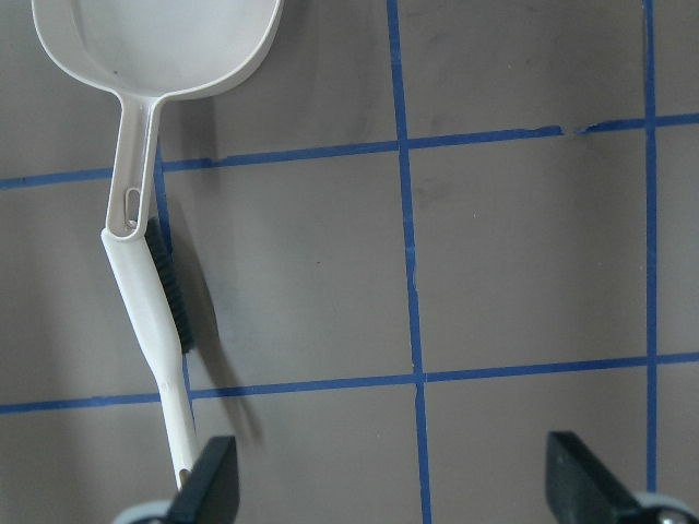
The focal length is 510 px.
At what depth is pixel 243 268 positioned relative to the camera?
517 millimetres

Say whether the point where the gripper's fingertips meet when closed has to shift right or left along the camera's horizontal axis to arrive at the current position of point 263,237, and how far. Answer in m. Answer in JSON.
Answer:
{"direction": "left", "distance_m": 0.101}

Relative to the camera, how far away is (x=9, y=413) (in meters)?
0.545

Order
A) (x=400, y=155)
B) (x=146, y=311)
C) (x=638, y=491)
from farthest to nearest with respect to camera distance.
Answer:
(x=638, y=491)
(x=400, y=155)
(x=146, y=311)

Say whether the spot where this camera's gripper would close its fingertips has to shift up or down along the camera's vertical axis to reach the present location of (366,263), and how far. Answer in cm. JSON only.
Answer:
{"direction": "up", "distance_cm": 5.6}

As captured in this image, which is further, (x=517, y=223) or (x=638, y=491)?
(x=638, y=491)

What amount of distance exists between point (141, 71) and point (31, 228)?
19.7cm

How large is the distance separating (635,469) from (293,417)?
0.363 m

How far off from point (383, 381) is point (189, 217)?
26.0 cm

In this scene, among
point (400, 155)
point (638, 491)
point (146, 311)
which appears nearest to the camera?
point (146, 311)

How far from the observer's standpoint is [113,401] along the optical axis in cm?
54.0

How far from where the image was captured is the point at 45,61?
1.630 feet

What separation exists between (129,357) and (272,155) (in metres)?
0.259

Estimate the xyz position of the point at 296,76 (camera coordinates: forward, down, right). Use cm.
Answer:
(49.1, -17.9, -5.3)

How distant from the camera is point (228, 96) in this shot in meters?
0.496

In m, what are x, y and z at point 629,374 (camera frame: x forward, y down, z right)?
(0.518, 0.115, 0.284)

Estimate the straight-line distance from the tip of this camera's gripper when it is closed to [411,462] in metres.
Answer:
0.411

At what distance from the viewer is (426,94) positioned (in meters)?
0.489

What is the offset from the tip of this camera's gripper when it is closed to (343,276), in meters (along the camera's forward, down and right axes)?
(0.355, -0.043, -0.020)

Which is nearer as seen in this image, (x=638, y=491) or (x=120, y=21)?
(x=120, y=21)

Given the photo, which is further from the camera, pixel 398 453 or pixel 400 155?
pixel 398 453

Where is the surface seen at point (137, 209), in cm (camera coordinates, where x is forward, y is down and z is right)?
(43.6, -4.6, -18.4)

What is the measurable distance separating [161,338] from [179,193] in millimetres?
145

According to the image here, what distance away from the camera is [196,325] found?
526mm

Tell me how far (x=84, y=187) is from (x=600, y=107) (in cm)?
51.3

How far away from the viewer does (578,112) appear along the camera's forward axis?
0.487 metres

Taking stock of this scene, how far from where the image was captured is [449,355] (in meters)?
0.521
